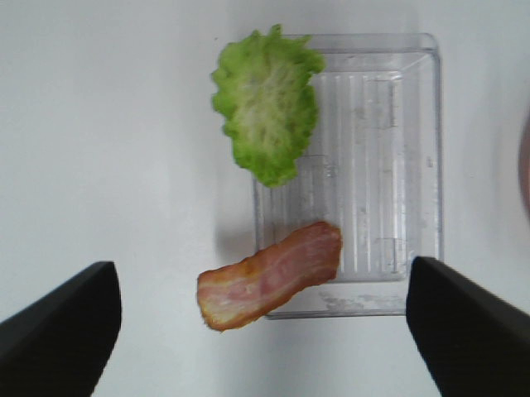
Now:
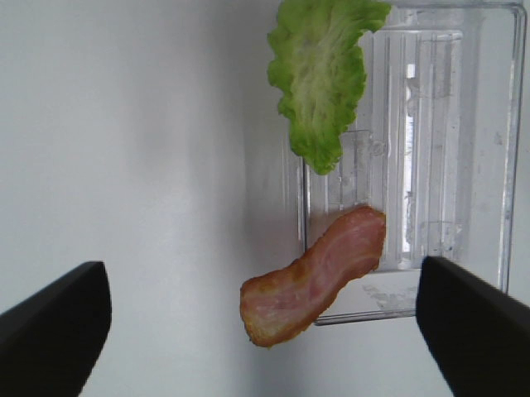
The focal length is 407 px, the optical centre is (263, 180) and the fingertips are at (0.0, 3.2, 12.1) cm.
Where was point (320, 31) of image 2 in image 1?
[264, 72]
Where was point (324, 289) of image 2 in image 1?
[277, 288]
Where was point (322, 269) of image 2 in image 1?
[275, 271]
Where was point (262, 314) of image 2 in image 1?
[216, 302]
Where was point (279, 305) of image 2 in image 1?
[231, 296]
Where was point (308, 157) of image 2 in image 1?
[250, 170]
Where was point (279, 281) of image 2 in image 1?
[231, 275]
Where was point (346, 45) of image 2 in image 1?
[298, 83]
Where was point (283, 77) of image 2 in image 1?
[227, 106]
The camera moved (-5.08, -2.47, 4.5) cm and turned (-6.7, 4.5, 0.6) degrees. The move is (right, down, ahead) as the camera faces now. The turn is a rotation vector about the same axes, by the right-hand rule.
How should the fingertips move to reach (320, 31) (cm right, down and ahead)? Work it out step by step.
In image 1: (264, 72)
Lens distortion: small
Corrected for the turn = (264, 72) rotated by (6.7, -4.5, -0.6) degrees = (230, 19)
Disparity in x = 230 − 320 = -90 px
Pixels from centre = 230 − 263 = -33 px
Depth = (focal length × move right − pixels from centre × move ahead) ÷ disparity = (407 × (-5.08) − (-33) × 4.5) ÷ (-90) = (-2067.56 − (-148.5)) ÷ (-90) = -1919.06 ÷ (-90) = 21.3 cm
Right of the camera = (x − centre x) × depth ÷ focal length = (320 − 263) × 21.3 ÷ 407 = 3.0 cm
Down from the camera = (y − centre y) × depth ÷ focal length = (31 − 180) × 21.3 ÷ 407 = -7.8 cm
Offset = (right, down, depth) − fingertips = (3.0, -7.8, 21.3) − (0.0, 3.2, 12.1) = (3.0, -11.0, 9.2) cm
Is that point where the fingertips would close? no
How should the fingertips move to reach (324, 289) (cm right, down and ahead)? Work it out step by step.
In image 1: (277, 288)
Lens distortion: small
Corrected for the turn = (277, 288) rotated by (6.7, -4.5, -0.6) degrees = (246, 238)
Disparity in x = 246 − 324 = -78 px
Pixels from centre = 246 − 263 = -17 px
Depth = (focal length × move right − pixels from centre × move ahead) ÷ disparity = (407 × (-5.08) − (-17) × 4.5) ÷ (-78) = (-2067.56 − (-76.5)) ÷ (-78) = -1991.06 ÷ (-78) = 25.5 cm
Right of the camera = (x − centre x) × depth ÷ focal length = (324 − 263) × 25.5 ÷ 407 = 3.8 cm
Down from the camera = (y − centre y) × depth ÷ focal length = (289 − 180) × 25.5 ÷ 407 = 6.8 cm
Offset = (right, down, depth) − fingertips = (3.8, 6.8, 25.5) − (0.0, 3.2, 12.1) = (3.8, 3.6, 13.4) cm
Is that point where the fingertips would close? no
